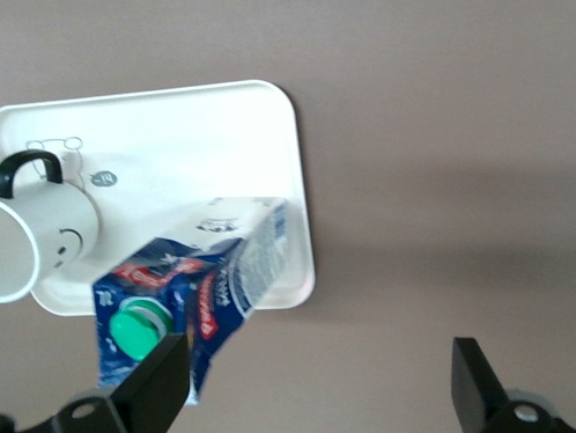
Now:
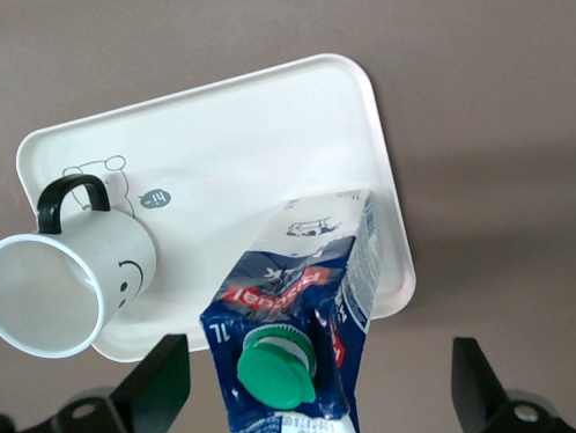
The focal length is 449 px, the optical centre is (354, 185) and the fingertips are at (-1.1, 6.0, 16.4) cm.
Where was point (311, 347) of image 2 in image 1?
[170, 319]
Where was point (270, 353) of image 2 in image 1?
[132, 318]
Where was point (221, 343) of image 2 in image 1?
[105, 306]
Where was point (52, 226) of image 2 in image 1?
[5, 192]
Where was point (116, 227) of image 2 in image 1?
[64, 199]
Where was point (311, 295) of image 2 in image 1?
[176, 280]
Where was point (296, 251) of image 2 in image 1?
[196, 243]
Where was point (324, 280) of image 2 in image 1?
[193, 270]
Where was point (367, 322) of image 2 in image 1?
[250, 309]
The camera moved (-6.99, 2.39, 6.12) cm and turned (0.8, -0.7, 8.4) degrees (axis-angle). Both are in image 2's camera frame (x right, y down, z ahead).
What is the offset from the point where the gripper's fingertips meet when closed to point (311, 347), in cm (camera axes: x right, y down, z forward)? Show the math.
Same point in image 1: (170, 319)
Lens distortion: small
Without the rotation = (170, 319) rotated by (-0.8, 0.7, -8.4) degrees = (197, 350)
Parallax in x = 197 - 311 = -114 px
Pixels from centre = 197 - 354 = -157 px
Depth = (focal length * move right - pixels from centre * move ahead) / parallax = (449 * (-6.99) - (-157) * 6.12) / (-114) = (-3138.51 - (-960.84)) / (-114) = -2177.67 / (-114) = 19.1 cm
Right of the camera = (x - centre x) * depth / focal length = (311 - 354) * 19.1 / 449 = -1.8 cm
Down from the camera = (y - centre y) * depth / focal length = (347 - 185) * 19.1 / 449 = 6.9 cm
Offset = (right, down, depth) - fingertips = (-1.8, 6.9, 19.1) - (-1.1, 6.0, 16.4) = (-0.7, 0.9, 2.7) cm
Between the fingers? no
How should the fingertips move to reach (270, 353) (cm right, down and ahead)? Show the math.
Same point in image 1: (132, 318)
Lens distortion: small
Without the rotation = (132, 318) rotated by (-0.8, 0.7, -8.4) degrees = (160, 355)
Parallax in x = 160 - 270 = -110 px
Pixels from centre = 160 - 354 = -194 px
Depth = (focal length * move right - pixels from centre * move ahead) / parallax = (449 * (-6.99) - (-194) * 6.12) / (-110) = (-3138.51 - (-1187.28)) / (-110) = -1951.23 / (-110) = 17.7 cm
Right of the camera = (x - centre x) * depth / focal length = (270 - 354) * 17.7 / 449 = -3.3 cm
Down from the camera = (y - centre y) * depth / focal length = (353 - 185) * 17.7 / 449 = 6.6 cm
Offset = (right, down, depth) - fingertips = (-3.3, 6.6, 17.7) - (-1.1, 6.0, 16.4) = (-2.2, 0.6, 1.3) cm
Between the fingers? maybe
